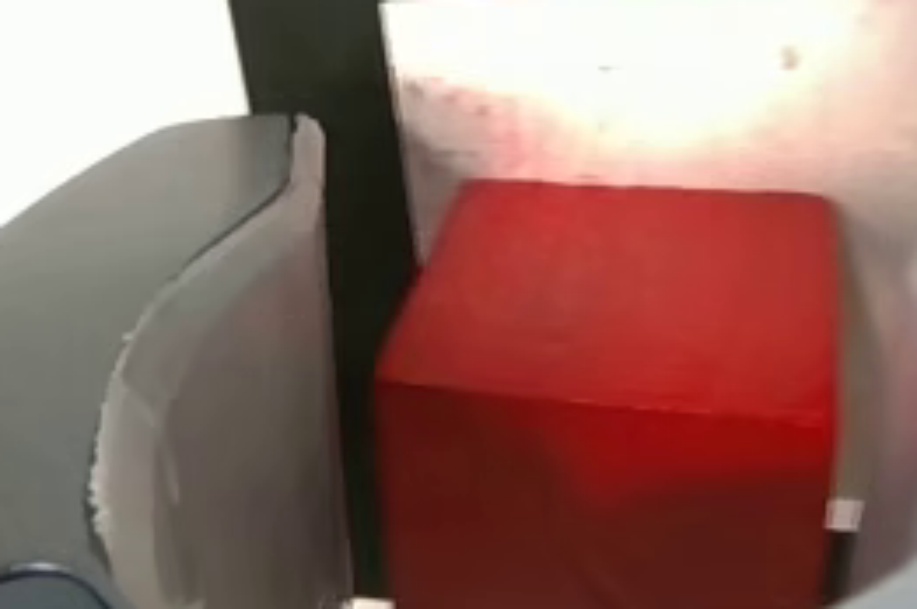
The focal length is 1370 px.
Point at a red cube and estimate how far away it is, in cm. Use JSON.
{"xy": [621, 421], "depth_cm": 11.8}
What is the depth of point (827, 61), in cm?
13.7
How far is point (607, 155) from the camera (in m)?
0.149
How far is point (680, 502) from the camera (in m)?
0.119
